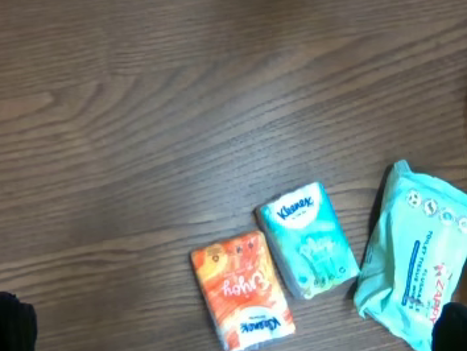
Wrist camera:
By true physical size, the smaller of the teal wipes pack at (421,239) and the orange tissue pack at (234,264) is the orange tissue pack.
The teal tissue pack at (298,219) reaches the teal wipes pack at (421,239) after moving, by the camera's directions, 9.3 cm to the right, 1.6 cm down and 1.2 cm forward.
The orange tissue pack at (234,264) sits, compared with the teal wipes pack at (421,239), to the left in the photo.
